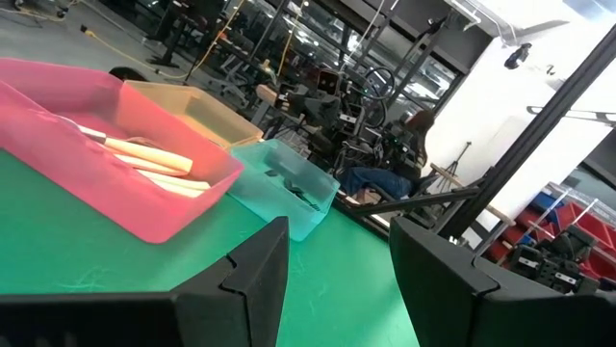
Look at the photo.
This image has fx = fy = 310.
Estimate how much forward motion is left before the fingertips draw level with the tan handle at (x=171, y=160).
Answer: 33.5 cm
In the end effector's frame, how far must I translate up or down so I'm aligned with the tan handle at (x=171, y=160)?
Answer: 7.7 cm down
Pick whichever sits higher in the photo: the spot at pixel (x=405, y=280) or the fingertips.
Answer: The fingertips
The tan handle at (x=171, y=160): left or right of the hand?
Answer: Left
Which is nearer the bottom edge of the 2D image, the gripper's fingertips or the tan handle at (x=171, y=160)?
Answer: The gripper's fingertips
